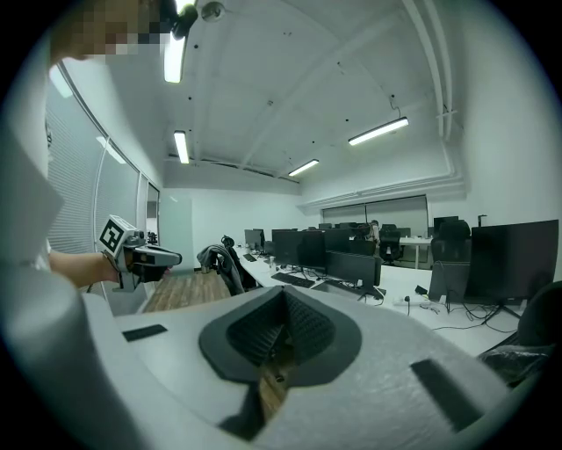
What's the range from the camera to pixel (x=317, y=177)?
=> I'd say 5123 mm.
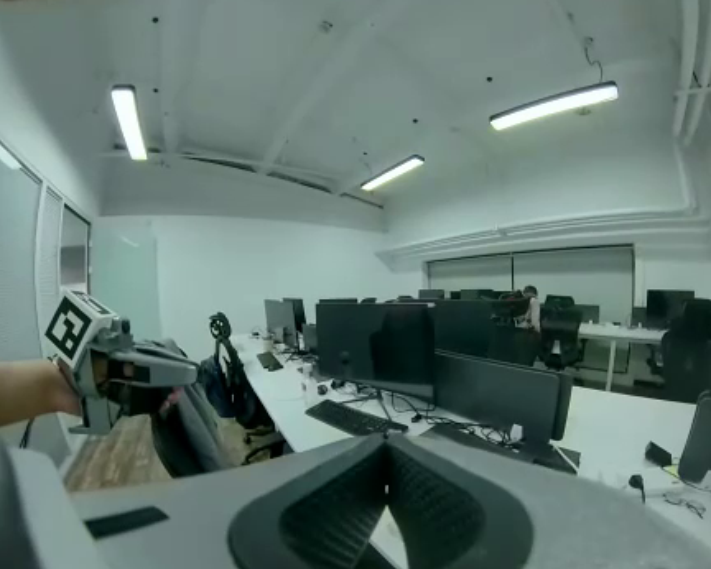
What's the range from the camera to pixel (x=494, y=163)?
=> I'd say 3444 mm.
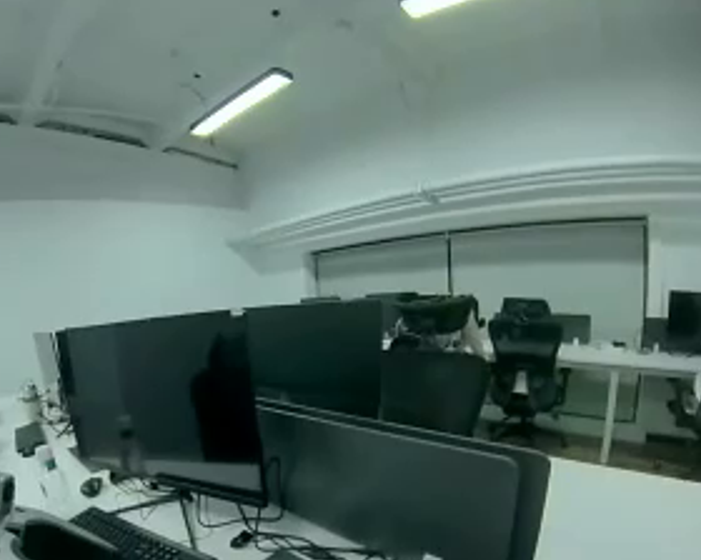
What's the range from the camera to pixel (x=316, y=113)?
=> I'd say 4482 mm.
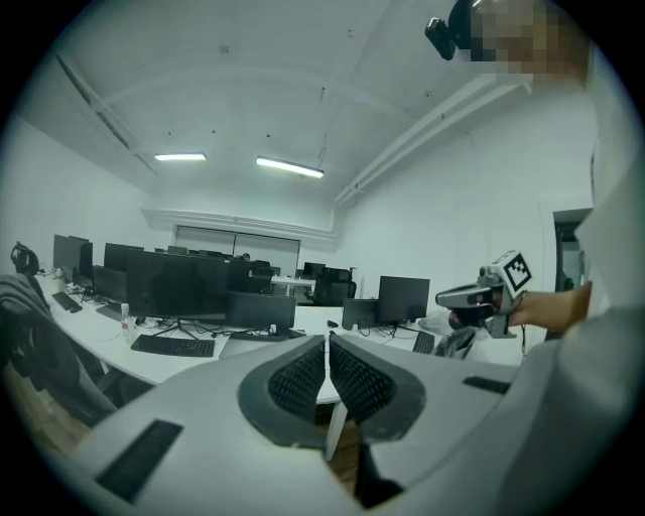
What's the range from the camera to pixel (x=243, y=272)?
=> I'd say 1091 mm.
